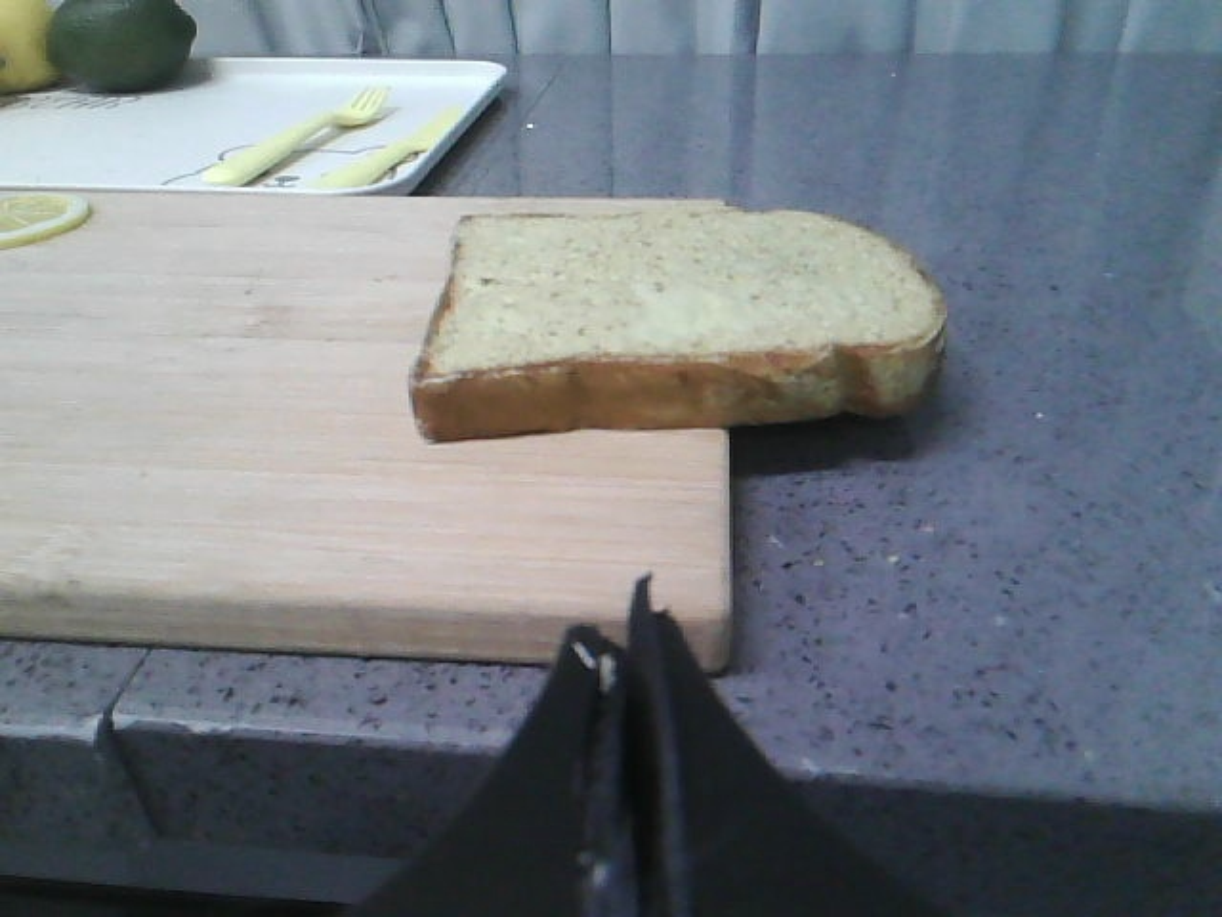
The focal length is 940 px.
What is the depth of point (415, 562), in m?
0.20
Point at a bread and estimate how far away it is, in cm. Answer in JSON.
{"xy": [678, 316], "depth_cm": 25.6}
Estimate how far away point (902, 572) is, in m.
0.21
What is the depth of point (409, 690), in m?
0.19
